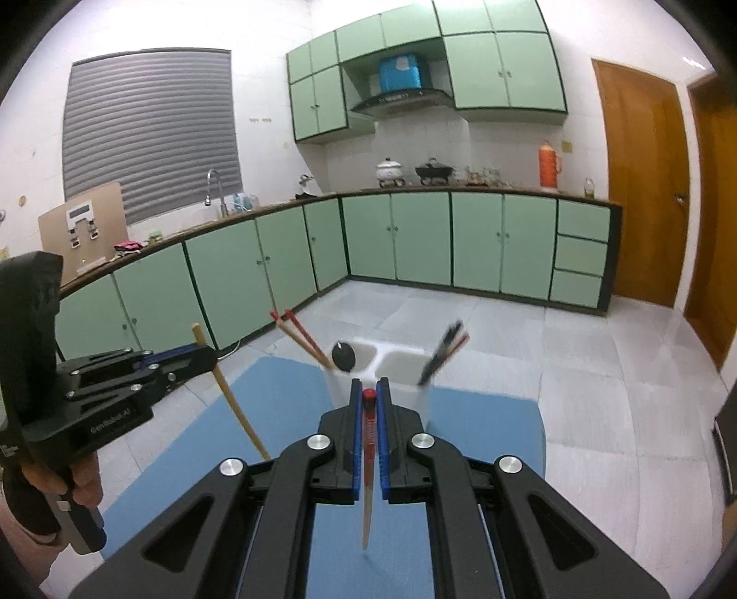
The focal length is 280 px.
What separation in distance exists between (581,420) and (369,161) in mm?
2682

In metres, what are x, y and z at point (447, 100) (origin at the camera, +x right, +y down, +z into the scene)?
(0.614, -1.649, 1.671)

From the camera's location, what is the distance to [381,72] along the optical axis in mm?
1719

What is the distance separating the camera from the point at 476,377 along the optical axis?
3.996 feet

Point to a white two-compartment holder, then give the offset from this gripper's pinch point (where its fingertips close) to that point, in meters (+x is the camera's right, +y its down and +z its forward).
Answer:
(406, 364), offset (0.050, 0.034, 0.255)

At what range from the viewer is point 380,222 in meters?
2.152

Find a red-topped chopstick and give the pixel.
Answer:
[367, 461]

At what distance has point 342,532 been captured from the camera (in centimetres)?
26.0

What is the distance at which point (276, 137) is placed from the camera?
6.987ft

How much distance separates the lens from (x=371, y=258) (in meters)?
2.360

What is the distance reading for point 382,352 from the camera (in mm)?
385

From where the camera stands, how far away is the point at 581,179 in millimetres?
1574

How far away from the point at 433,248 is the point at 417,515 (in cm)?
193.2

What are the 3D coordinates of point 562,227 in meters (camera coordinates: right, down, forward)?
(1.232, -0.543, 1.427)

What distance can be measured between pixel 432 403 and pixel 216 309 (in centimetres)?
143.7

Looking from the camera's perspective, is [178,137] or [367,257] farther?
[367,257]

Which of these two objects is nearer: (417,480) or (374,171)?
(417,480)

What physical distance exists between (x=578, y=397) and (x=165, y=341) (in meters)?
2.042

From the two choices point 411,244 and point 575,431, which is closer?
point 575,431
